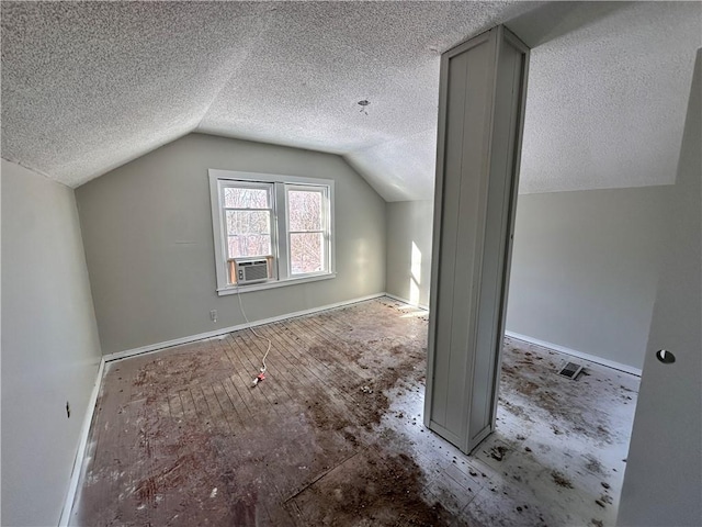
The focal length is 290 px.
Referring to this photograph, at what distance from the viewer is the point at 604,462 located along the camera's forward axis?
174 cm

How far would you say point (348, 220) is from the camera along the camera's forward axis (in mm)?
4641

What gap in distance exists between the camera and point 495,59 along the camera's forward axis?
4.75 feet

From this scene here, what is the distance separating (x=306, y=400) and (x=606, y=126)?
3.04m

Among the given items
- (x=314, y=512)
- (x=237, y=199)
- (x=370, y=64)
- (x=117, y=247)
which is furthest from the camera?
(x=237, y=199)

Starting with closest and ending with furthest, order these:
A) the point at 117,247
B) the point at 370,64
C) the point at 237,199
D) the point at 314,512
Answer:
the point at 314,512 → the point at 370,64 → the point at 117,247 → the point at 237,199

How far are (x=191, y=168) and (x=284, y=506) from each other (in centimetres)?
327

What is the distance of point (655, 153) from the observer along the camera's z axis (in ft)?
6.99

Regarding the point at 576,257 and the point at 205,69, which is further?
the point at 576,257

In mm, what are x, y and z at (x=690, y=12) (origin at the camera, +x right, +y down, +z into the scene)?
(1484, -1096, 1261)

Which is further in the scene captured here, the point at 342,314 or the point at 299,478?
the point at 342,314

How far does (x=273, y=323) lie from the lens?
13.2ft

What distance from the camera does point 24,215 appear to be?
1.46 metres

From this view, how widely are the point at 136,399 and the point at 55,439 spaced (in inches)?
39.6

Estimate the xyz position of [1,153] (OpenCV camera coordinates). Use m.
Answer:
(-1.49, -0.47, 1.23)

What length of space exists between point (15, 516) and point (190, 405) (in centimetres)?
131

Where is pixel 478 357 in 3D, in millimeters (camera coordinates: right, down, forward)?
(775, 569, 1749)

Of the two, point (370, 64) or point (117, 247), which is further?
point (117, 247)

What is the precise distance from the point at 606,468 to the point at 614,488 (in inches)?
5.5

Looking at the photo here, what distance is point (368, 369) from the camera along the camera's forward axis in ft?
9.25

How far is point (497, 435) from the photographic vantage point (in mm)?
1969

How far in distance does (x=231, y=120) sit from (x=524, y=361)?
12.3 ft

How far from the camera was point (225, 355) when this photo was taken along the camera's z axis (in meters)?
3.11
